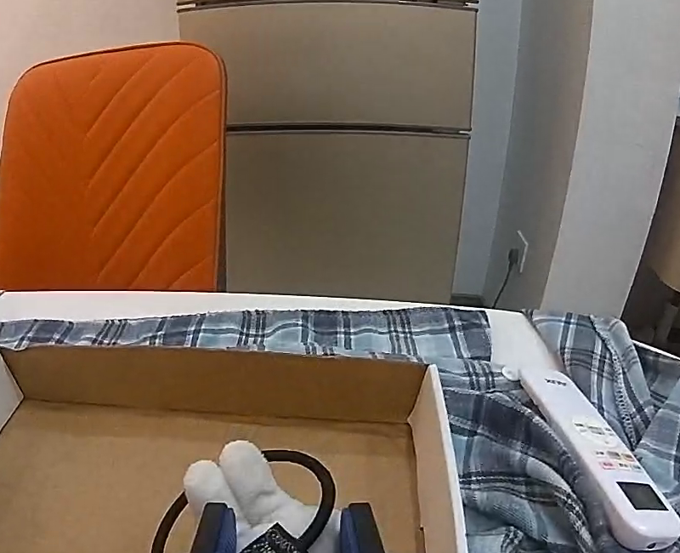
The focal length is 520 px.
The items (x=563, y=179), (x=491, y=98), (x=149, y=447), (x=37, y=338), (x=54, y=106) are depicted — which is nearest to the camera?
(x=149, y=447)

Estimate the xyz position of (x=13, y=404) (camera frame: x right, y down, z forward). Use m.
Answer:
(-0.188, 0.067, 0.252)

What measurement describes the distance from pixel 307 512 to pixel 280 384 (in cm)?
13.6

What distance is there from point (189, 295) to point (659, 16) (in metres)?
1.07

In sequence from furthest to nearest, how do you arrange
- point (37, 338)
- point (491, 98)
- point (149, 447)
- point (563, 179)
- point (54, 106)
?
point (491, 98)
point (563, 179)
point (54, 106)
point (37, 338)
point (149, 447)

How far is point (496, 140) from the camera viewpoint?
1.46 m

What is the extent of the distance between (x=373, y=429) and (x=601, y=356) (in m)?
0.17

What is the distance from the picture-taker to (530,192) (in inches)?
50.01

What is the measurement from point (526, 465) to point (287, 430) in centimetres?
12.0

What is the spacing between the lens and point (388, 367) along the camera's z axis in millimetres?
249

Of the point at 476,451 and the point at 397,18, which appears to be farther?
the point at 397,18

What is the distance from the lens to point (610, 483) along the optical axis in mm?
196

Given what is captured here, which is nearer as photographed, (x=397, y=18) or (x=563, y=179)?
(x=397, y=18)

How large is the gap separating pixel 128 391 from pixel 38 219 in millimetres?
437

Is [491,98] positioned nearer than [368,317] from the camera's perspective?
No

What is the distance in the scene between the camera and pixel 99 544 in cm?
18.8

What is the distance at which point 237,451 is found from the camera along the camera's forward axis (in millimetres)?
128

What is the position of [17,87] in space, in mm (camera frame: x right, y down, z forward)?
(-398, -267, 550)

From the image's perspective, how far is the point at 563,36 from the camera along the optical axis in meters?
1.01

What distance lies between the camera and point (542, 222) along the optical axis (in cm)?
119.1

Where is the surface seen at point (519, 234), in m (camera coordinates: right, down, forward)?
(0.480, -0.126, 1.347)

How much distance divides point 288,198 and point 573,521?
868 millimetres

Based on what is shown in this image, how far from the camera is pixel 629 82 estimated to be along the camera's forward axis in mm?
915
